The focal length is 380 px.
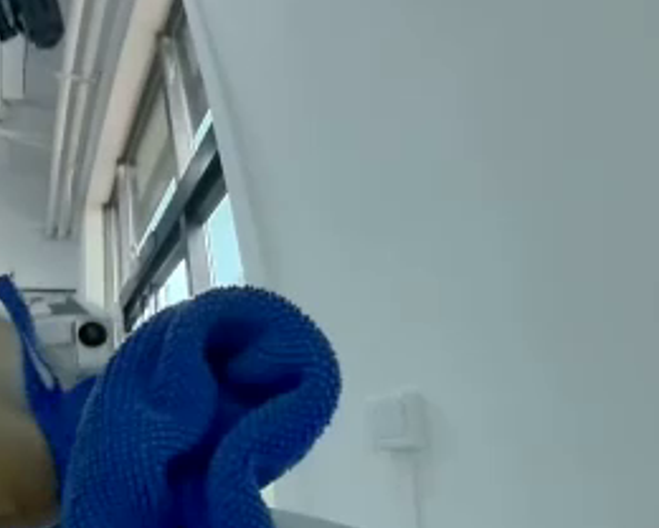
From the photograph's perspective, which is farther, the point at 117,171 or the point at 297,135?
the point at 117,171

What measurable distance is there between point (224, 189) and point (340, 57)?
124.8cm

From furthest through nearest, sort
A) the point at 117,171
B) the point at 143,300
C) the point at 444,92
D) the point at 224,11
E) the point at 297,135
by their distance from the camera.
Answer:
the point at 117,171
the point at 143,300
the point at 224,11
the point at 297,135
the point at 444,92

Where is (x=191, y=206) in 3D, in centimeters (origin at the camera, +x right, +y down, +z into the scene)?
(-74.8, -33.7, 206.7)

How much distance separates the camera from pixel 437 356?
0.63 metres

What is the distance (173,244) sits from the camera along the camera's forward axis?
2.31 meters

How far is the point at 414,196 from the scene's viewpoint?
0.69 metres

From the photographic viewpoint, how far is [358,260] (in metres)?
0.78

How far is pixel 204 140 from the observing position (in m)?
1.91

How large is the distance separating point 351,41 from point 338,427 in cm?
79.3

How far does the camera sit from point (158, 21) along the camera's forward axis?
9.282 ft

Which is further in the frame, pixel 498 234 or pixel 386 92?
pixel 386 92

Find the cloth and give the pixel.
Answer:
(178, 524)

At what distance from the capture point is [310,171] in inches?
35.70

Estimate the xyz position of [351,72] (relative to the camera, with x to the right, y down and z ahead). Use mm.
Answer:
(65, -398, 819)

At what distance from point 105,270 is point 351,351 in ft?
14.30

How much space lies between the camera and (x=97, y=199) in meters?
4.37

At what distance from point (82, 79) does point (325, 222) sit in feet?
12.19
